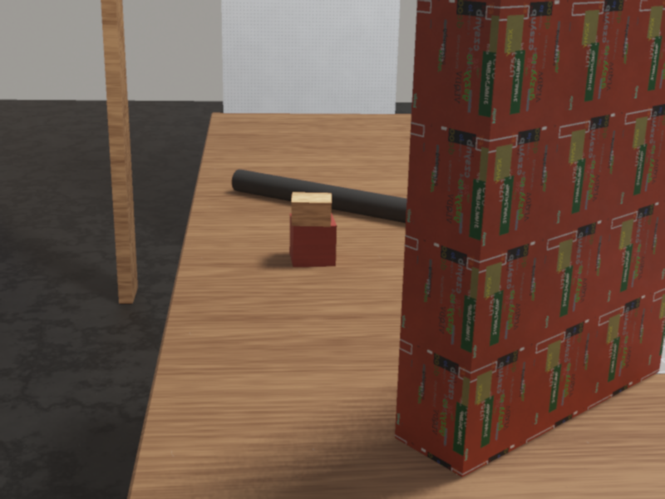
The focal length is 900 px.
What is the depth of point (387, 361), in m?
0.620
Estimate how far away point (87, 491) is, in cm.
157.1
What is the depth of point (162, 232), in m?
2.912
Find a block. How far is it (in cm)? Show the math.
Pixel: (311, 209)
Edge pixels: (292, 209), (331, 209)
Size in the image = 331 - 292 = 39 px
Real size ≈ 3.3 cm
Depth = focal length · real size / size in the image = 900 · 3.3 / 39 = 76.2 cm
